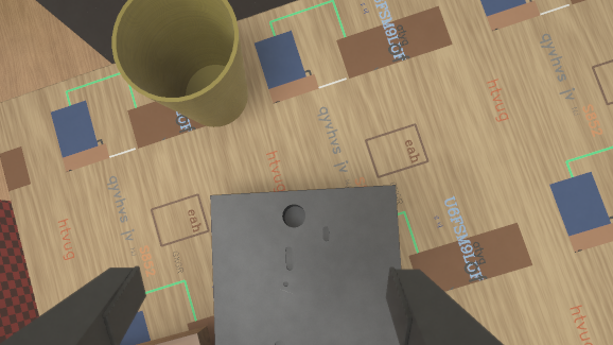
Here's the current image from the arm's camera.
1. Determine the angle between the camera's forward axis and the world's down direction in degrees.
Approx. 10 deg
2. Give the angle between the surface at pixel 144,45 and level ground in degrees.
Approx. 83 deg
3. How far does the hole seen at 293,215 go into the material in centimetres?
Approx. 2 centimeters
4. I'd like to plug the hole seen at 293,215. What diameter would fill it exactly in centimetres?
Approx. 2 centimeters
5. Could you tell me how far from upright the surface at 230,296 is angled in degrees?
Approx. 90 deg
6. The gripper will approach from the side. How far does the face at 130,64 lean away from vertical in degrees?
Approx. 7 deg
